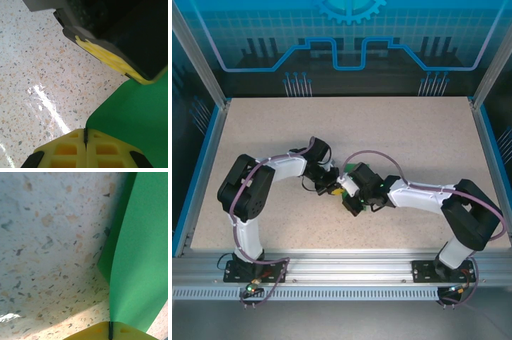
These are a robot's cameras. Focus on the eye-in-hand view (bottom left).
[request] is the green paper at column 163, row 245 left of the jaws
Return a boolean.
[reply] false
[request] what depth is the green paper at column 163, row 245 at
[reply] It's 10.6 cm away.
